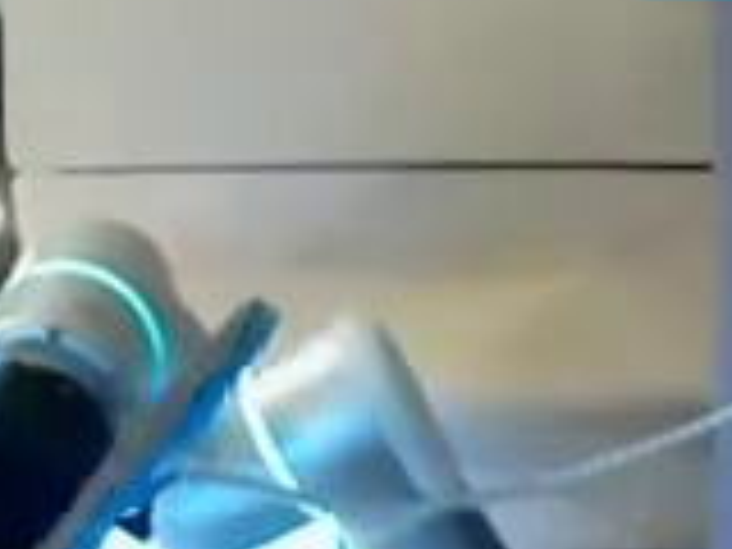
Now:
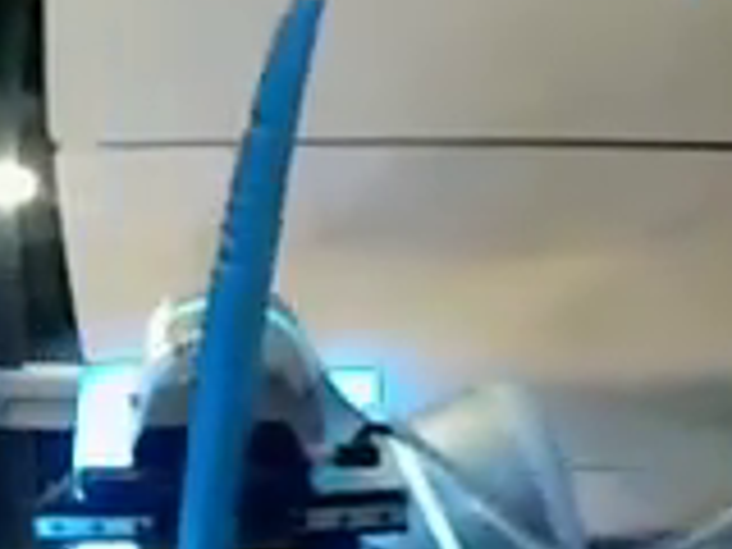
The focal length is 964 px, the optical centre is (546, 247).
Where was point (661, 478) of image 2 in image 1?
[624, 500]
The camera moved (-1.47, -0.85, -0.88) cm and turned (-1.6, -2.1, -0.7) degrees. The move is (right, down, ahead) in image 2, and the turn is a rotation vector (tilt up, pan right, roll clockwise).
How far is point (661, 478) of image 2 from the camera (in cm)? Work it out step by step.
Same point in image 1: (624, 500)
Lens distortion: too large to triangulate
Depth by eye ≈ 224.5 cm
